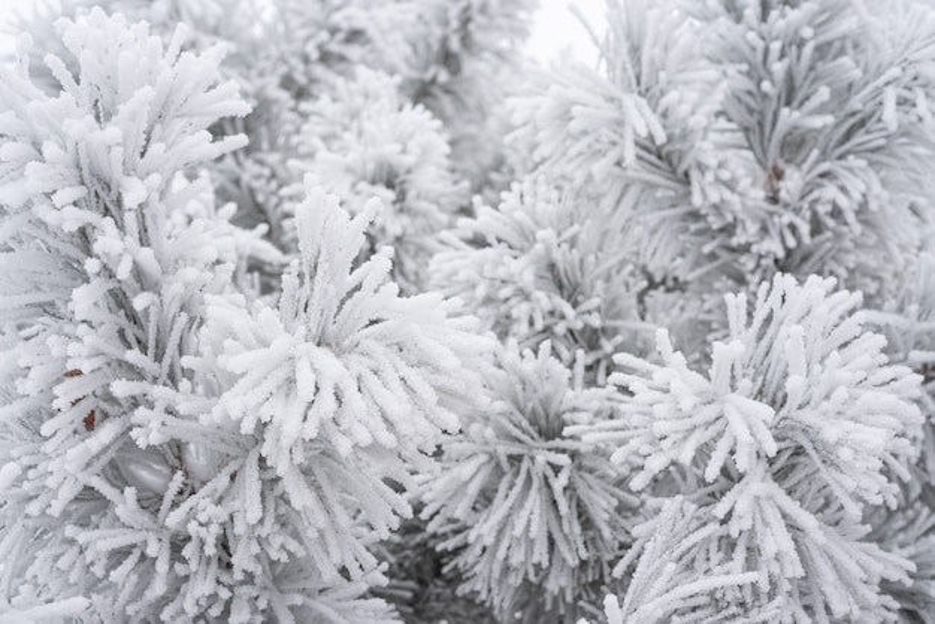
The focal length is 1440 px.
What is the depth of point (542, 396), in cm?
65.3
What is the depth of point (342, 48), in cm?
87.7
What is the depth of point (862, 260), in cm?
71.2
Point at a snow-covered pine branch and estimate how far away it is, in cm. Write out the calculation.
Location: (530, 491)
Edges: (527, 351), (533, 620)
Apparent size = sqrt((533 - 527)^2 + (620 - 351)^2) = 269 px
Actual size ≈ 12.2 cm
Distance from the camera = focal length * actual size / apparent size = 1440 * 12.2 / 269 = 65.3 cm
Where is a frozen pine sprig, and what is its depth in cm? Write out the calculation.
Location: (335, 396)
Edges: (317, 569), (371, 205)
Apparent size = sqrt((371 - 317)^2 + (569 - 205)^2) = 368 px
Actual size ≈ 13.7 cm
Distance from the camera = focal length * actual size / apparent size = 1440 * 13.7 / 368 = 53.6 cm
